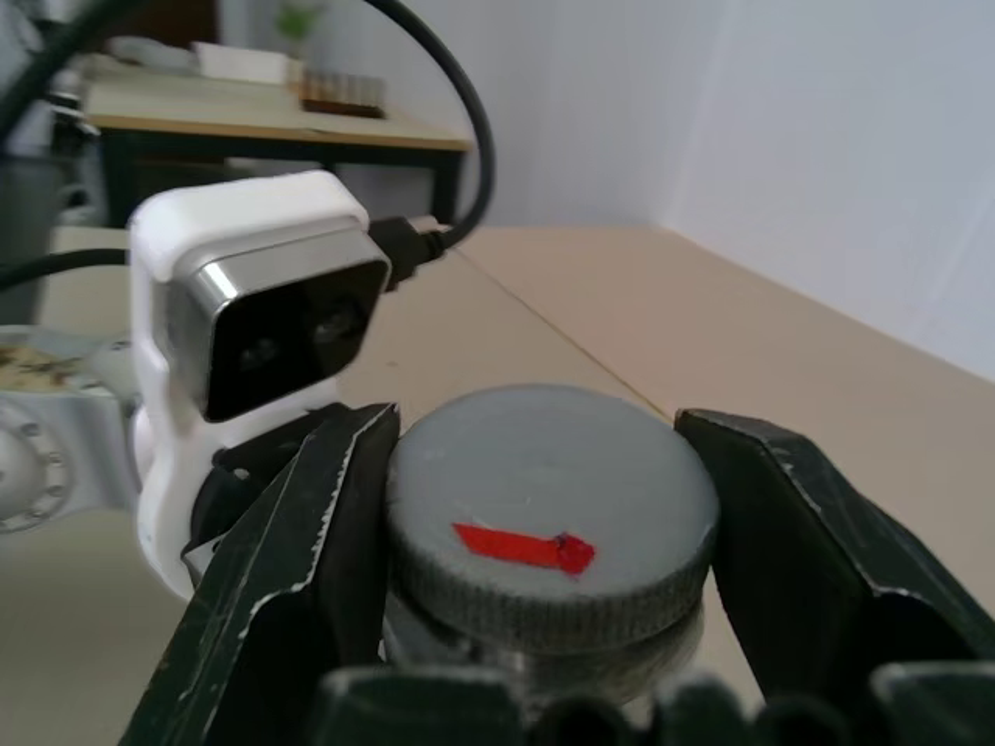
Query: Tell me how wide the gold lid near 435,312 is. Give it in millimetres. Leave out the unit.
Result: Not visible.
Query: Point to the lid, then give the depth in millimetres.
Result: 552,521, 77 mm
